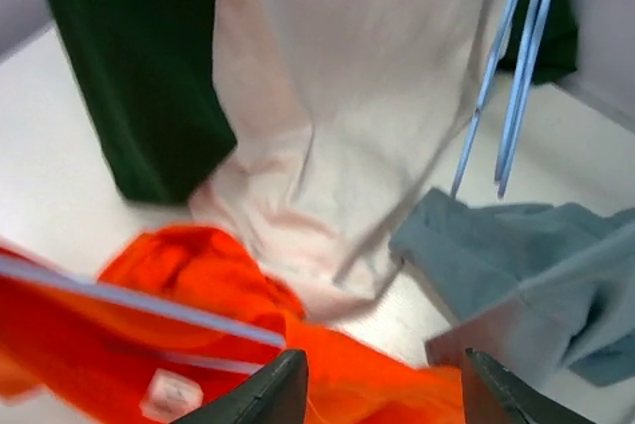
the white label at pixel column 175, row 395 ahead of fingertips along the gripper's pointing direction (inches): 2
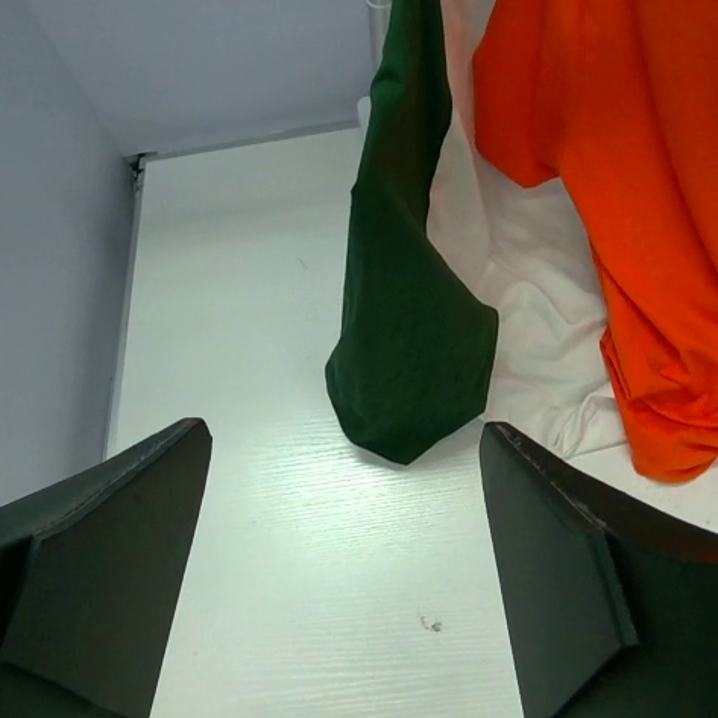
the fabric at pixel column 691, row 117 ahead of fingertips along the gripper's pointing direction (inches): 12
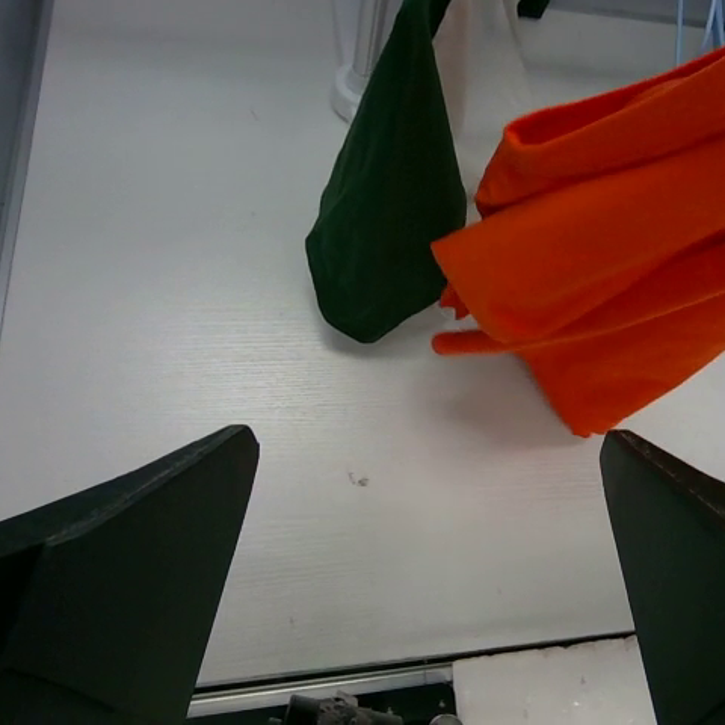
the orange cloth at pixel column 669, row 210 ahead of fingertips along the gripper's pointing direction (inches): 6
